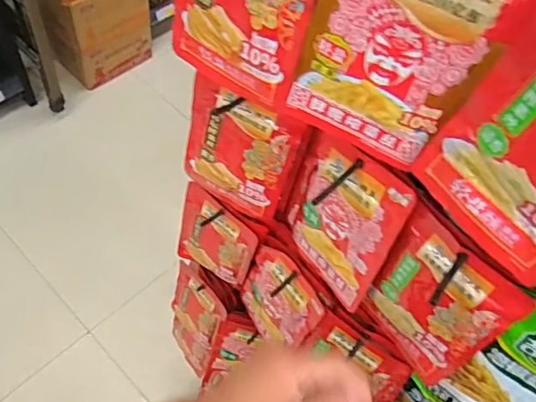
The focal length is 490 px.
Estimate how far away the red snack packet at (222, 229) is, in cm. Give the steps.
Opposite edges: (181, 216), (254, 257)
Real size ≈ 10.7 cm
Size in pixels = √((254 - 181)² + (257 - 216)²) = 84 px
Depth = focal length · real size / size in pixels = 490 · 10.7 / 84 = 62.4 cm
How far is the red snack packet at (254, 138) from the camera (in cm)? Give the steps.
Opposite edges: (190, 115), (298, 168)
Real size ≈ 11.9 cm
Size in pixels = √((298 - 190)² + (168 - 115)²) = 120 px
Depth = focal length · real size / size in pixels = 490 · 11.9 / 120 = 48.6 cm
